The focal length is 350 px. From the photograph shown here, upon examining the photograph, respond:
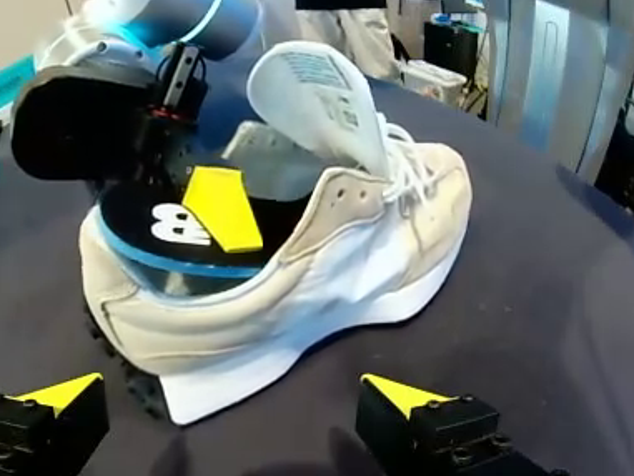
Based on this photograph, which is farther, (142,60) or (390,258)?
(142,60)

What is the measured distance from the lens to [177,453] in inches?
6.29

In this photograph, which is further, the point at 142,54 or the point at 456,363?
the point at 142,54

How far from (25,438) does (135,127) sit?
7.02 inches

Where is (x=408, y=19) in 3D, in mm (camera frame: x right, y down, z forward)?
(852, -1754, 2425)

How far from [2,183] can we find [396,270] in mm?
579

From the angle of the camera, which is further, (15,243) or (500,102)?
(500,102)

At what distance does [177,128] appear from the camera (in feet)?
0.595

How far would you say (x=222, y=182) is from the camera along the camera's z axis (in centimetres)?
15.4

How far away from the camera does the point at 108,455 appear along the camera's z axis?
15.2 cm

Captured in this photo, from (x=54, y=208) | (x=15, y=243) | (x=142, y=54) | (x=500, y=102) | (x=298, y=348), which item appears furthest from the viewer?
(x=500, y=102)

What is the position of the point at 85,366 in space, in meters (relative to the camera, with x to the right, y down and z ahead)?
(-0.156, 0.091, 0.193)

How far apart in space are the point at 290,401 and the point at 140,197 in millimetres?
139

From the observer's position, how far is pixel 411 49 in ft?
8.225

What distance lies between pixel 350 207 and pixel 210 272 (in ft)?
0.226

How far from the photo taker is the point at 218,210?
0.486 ft

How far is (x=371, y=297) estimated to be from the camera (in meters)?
0.197

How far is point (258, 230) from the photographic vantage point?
15.4 cm

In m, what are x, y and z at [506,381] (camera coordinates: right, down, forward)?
(0.129, 0.089, 0.192)

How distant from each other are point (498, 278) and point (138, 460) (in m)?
0.278

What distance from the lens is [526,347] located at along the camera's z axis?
0.208 m

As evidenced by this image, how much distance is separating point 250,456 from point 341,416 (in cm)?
5.6

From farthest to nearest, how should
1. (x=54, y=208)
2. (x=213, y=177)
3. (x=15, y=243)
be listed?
(x=54, y=208) > (x=15, y=243) > (x=213, y=177)
